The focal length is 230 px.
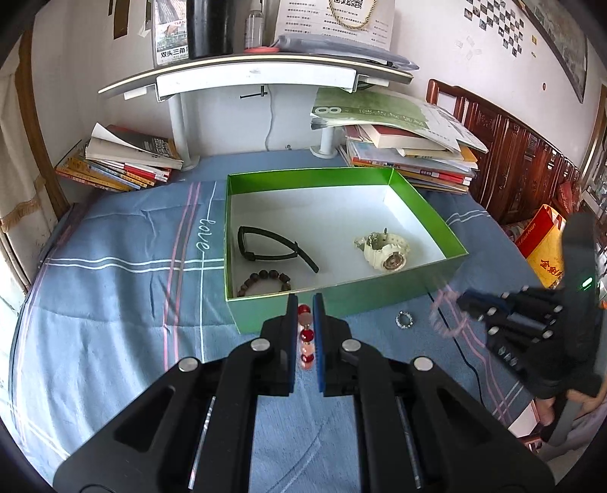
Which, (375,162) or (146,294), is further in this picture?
(375,162)

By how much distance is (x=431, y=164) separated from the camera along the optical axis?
0.40 meters

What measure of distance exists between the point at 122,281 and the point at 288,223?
26.5 centimetres

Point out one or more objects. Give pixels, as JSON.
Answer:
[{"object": "red bracelet", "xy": [305, 334]}]

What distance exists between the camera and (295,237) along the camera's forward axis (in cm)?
33.7

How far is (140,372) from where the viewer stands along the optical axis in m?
0.18

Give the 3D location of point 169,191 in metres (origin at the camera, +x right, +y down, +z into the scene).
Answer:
(-0.257, -0.095, 0.390)

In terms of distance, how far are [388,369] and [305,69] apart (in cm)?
29.2

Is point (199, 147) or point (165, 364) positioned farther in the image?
point (199, 147)

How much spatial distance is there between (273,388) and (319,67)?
0.30 metres

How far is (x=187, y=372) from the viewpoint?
59 mm

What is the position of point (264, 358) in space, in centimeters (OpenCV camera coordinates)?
(-1.3, 4.0, 7.2)

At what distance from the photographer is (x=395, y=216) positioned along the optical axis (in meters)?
0.39

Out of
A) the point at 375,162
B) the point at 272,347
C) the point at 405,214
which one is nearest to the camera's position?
the point at 272,347

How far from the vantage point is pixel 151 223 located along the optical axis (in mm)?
341

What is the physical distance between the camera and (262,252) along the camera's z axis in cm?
31.1

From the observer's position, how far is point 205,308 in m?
0.25

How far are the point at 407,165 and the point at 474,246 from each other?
203 mm
